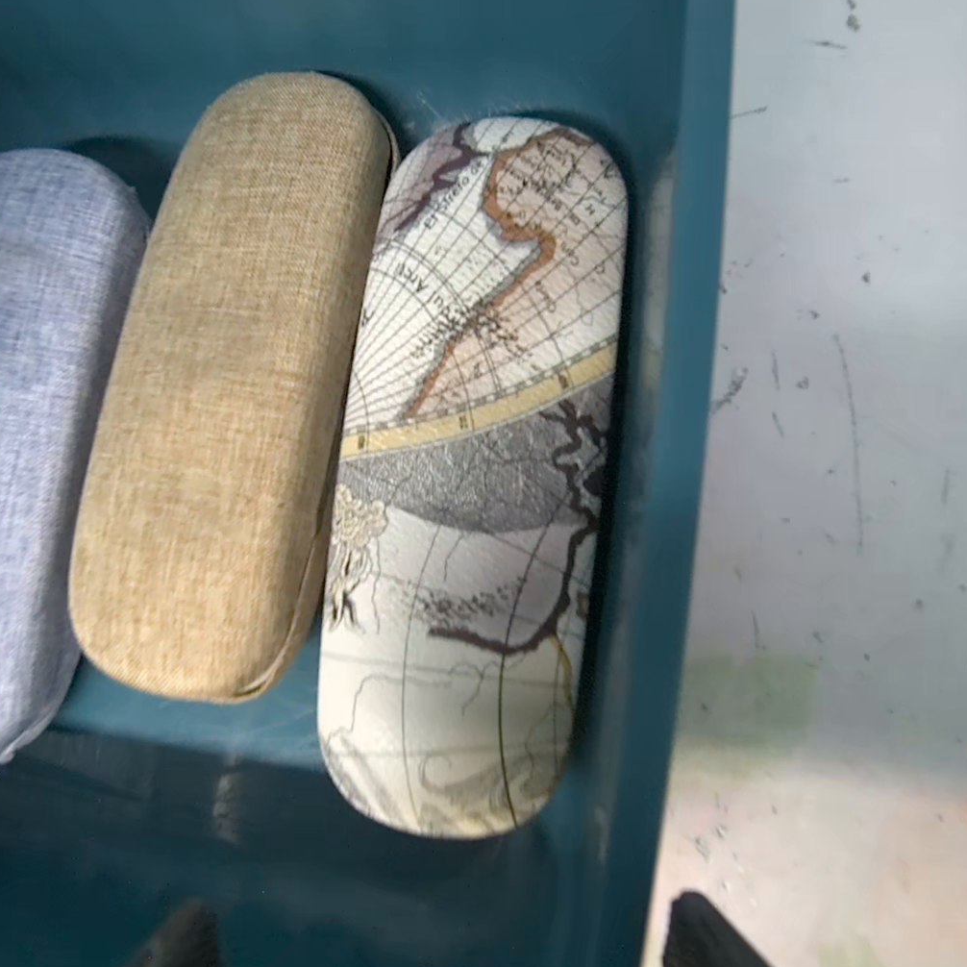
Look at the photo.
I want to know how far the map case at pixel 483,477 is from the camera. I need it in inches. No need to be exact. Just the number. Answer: 6
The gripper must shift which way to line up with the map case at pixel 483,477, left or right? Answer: right
